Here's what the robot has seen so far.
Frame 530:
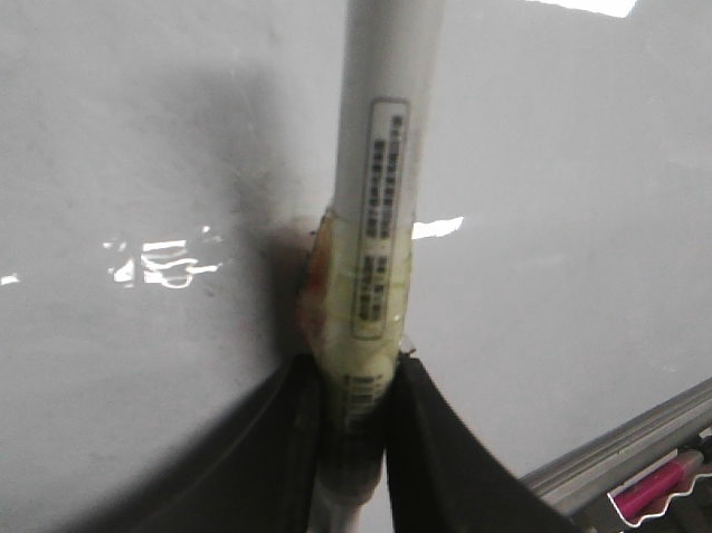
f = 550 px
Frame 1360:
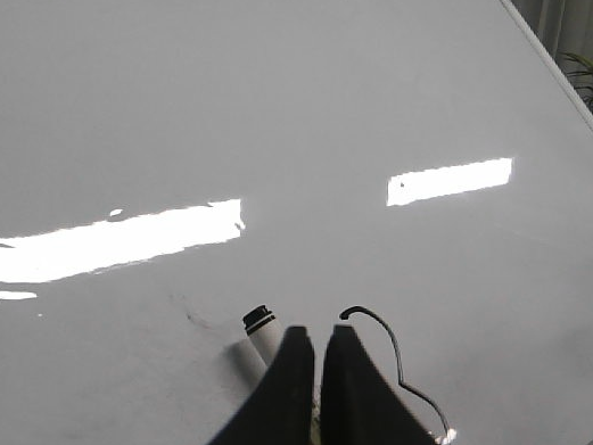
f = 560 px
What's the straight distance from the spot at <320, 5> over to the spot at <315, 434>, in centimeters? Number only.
45.3
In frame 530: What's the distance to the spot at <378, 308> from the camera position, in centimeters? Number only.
9.3
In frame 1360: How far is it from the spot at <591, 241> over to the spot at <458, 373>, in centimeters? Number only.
24.2
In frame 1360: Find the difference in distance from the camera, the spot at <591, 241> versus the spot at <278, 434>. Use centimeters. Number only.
43.3
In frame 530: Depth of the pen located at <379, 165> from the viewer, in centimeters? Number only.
8.0
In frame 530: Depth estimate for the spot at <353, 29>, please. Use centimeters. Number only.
7.5
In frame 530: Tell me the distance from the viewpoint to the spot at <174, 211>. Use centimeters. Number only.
9.0
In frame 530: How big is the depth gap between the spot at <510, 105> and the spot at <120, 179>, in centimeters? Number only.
5.1
